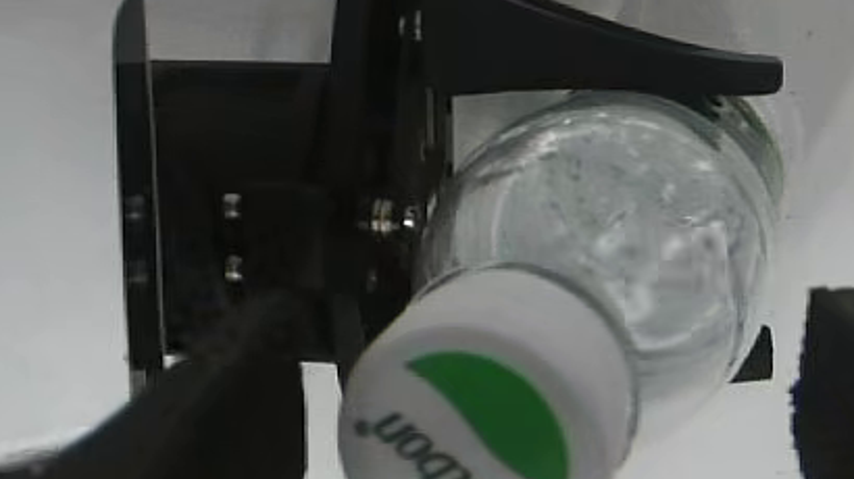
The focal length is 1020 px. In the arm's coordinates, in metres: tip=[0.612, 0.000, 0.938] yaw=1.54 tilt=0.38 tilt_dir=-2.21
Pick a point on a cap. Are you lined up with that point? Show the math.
Cap: pixel (486, 421)
Where the gripper would land: (553, 369)
Offset right in the picture ≈ -0.002 m
Offset up in the picture ≈ 0.002 m
Picture right, in the arm's axes = (cos(yaw), sin(yaw)) = (cos(1.54), sin(1.54)) = (0.031, 1.000)
Picture up, in the arm's axes = (-sin(yaw), cos(yaw)) = (-1.000, 0.031)
Move = offset right * picture right + offset up * picture up = -0.002 * (0.031, 1.000) + 0.002 * (-1.000, 0.031) = (-0.002, -0.002) m
New position = tip + move = (0.612, 0.000) + (-0.002, -0.002) = (0.610, -0.002) m
Length of the move = sqrt((-0.002)^2 + (-0.002)^2) = 0.003 m
Lined up (within 0.02 m)? 0.003 < 0.02, so yes
